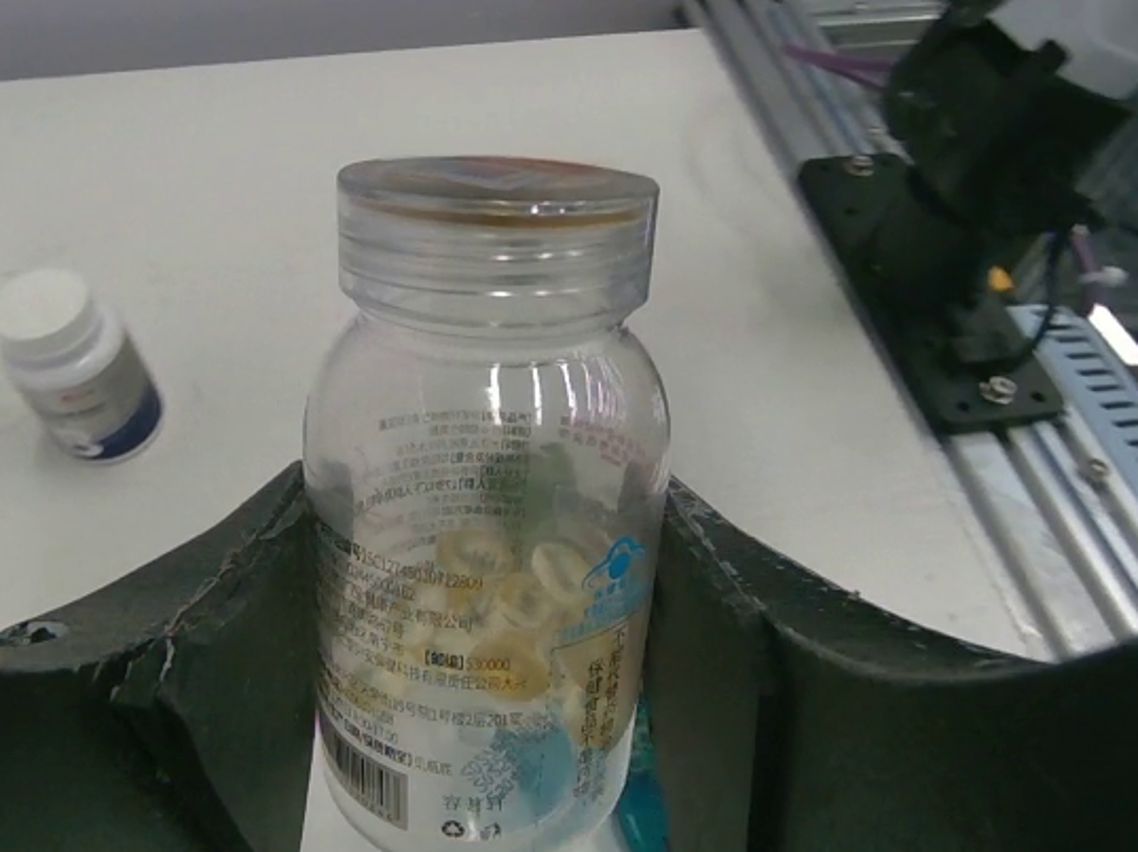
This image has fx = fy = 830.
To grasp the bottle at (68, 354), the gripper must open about 4.8 centimetres.
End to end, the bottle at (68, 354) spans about 9.3 centimetres.
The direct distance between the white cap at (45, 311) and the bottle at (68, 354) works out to 1.9 centimetres.
